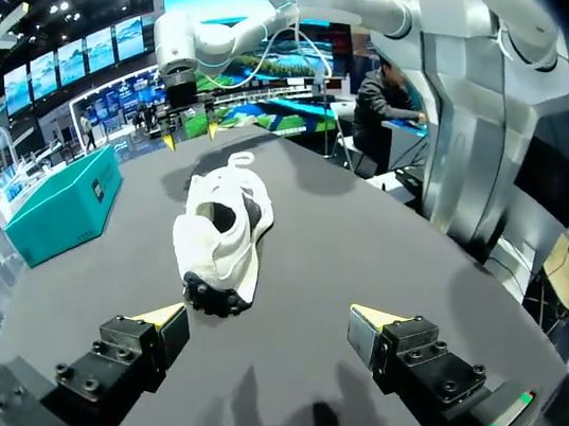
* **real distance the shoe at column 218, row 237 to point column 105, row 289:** 10.1 inches.
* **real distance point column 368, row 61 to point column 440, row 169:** 177.8 inches.
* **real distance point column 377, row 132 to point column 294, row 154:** 41.5 inches.
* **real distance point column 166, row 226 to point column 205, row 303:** 9.4 inches.
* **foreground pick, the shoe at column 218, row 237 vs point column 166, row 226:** The shoe at column 218, row 237.
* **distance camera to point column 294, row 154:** 25.5 inches.
